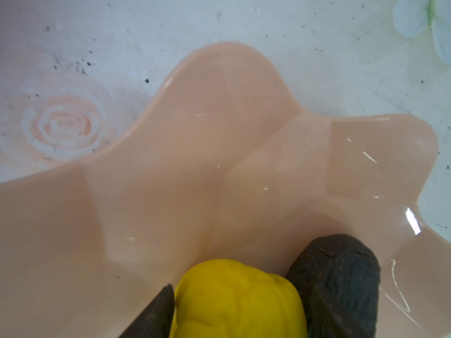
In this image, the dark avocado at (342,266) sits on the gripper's right.
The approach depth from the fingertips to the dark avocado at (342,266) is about 0.7 cm.
